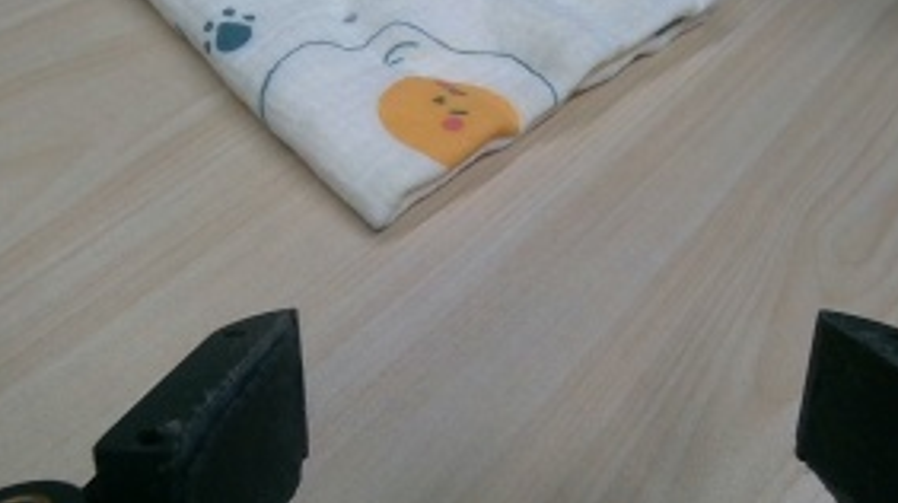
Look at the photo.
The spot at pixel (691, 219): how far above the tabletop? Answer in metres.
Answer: 0.000
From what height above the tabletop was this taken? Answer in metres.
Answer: 0.135
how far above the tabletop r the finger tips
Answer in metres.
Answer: 0.037
